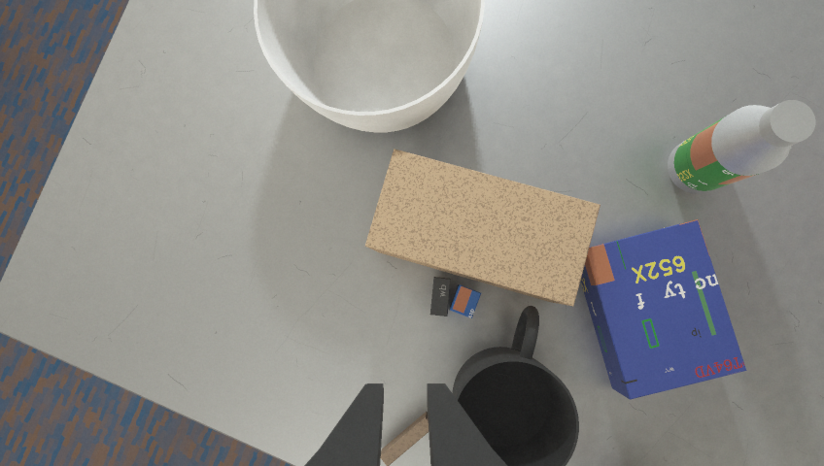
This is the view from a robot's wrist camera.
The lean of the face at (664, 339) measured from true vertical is 90°.
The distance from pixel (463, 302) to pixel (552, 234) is 3.8in.
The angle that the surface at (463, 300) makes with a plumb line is 90°.
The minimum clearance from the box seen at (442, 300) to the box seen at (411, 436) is 3.7in.
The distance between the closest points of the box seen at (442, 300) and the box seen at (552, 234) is 0.2in.
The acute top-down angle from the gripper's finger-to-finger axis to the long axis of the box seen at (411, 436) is 40°.
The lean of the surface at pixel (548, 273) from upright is 90°.
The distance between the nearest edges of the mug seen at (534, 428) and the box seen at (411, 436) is 0.8in.
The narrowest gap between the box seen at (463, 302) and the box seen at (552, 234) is 0.3in.
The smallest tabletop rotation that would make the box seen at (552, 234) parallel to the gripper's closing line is 16°.
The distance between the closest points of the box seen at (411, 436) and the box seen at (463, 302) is 3.9in.
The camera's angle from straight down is 7°.
